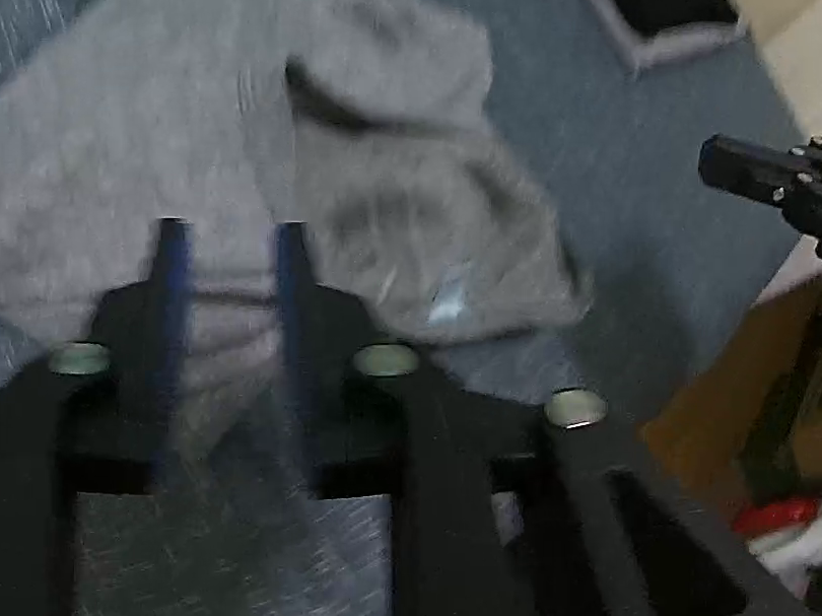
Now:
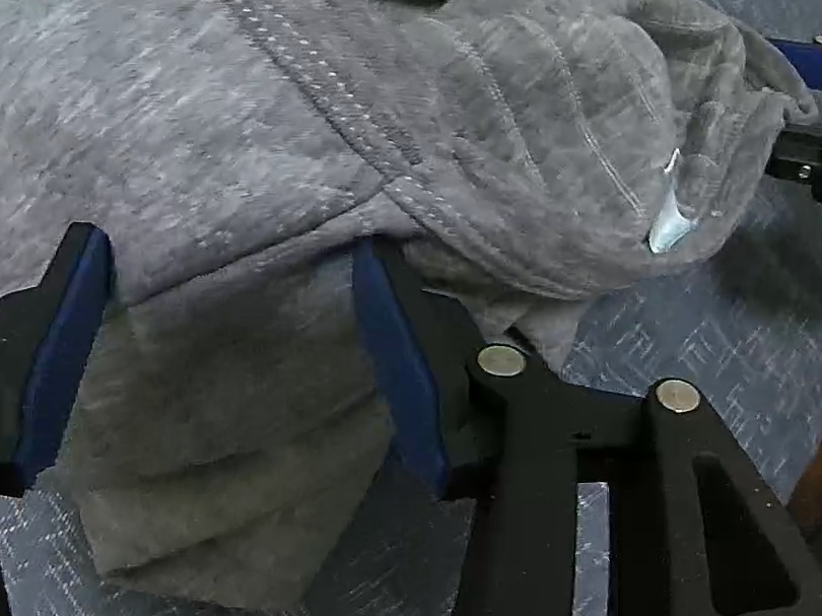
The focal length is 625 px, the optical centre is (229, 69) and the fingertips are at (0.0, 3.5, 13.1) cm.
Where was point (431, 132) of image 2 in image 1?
[327, 226]
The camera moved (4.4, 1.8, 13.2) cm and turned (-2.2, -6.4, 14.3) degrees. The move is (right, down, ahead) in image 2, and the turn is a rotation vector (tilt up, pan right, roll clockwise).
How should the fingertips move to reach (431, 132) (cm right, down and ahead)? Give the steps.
Match in image 1: (327, 226)
Lens distortion: too large to triangulate
Depth ≈ 11.5 cm
Right of the camera ≈ 3.9 cm
Down from the camera ≈ 1.2 cm
From the fingertips = (right, down, depth) − fingertips = (3.9, 1.2, 11.5) − (0.0, 3.5, 13.1) = (3.9, -2.3, -1.6) cm
If I closed now, would that point be between the fingertips? no
